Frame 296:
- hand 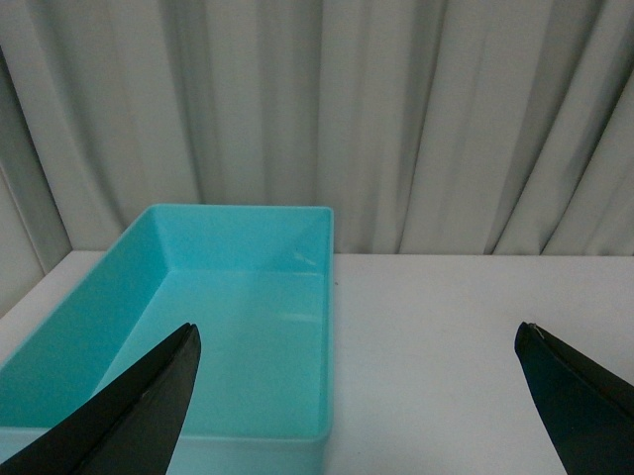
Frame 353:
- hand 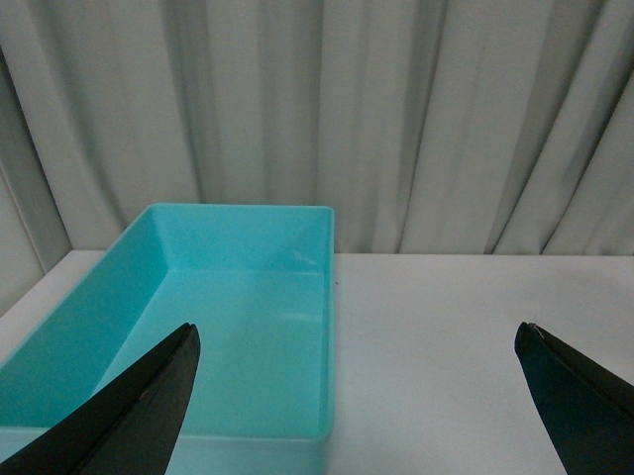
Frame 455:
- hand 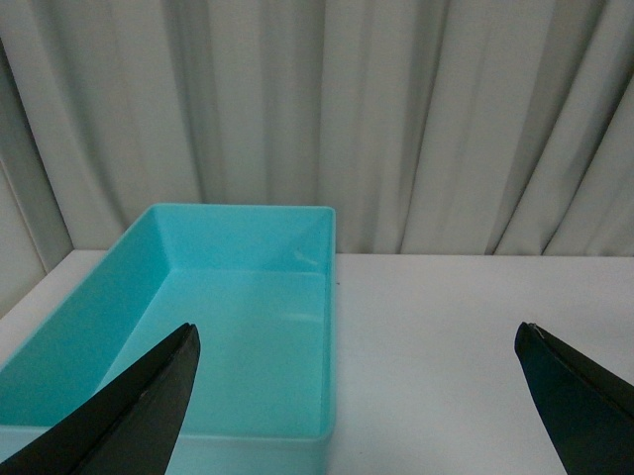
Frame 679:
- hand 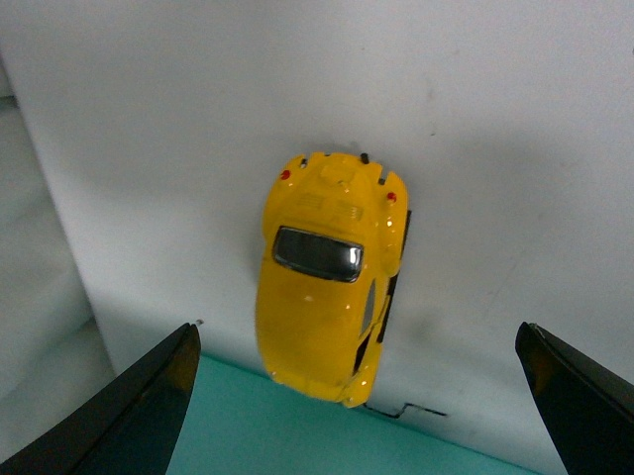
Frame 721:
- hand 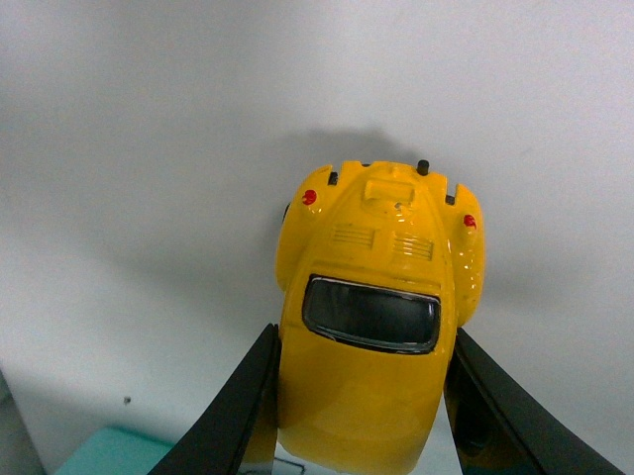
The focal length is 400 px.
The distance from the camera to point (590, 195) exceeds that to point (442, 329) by 2.2 centimeters.
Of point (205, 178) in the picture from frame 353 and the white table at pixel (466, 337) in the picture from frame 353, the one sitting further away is point (205, 178) in the picture from frame 353.
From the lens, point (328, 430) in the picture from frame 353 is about 24.4 centimeters away.
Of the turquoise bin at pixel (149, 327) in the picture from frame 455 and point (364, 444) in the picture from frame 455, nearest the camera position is point (364, 444) in the picture from frame 455.
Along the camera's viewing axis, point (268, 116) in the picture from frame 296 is 49.2 centimeters out.
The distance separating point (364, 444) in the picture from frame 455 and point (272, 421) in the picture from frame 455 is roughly 8.4 centimeters.
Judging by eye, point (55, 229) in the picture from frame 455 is 57.1 centimeters from the camera.
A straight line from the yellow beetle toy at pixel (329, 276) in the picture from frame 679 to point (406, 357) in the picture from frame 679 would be 7.4 centimeters long.
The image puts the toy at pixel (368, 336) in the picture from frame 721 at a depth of 7.4 centimeters.
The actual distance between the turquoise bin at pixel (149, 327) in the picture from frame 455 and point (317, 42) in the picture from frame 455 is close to 38.5 centimeters.
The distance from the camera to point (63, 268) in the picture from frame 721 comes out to 15.1 centimeters.
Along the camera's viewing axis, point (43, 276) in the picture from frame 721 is 15.6 centimeters out.
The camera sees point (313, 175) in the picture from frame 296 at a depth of 54.1 centimeters.
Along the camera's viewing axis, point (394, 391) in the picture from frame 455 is 39.3 centimeters out.
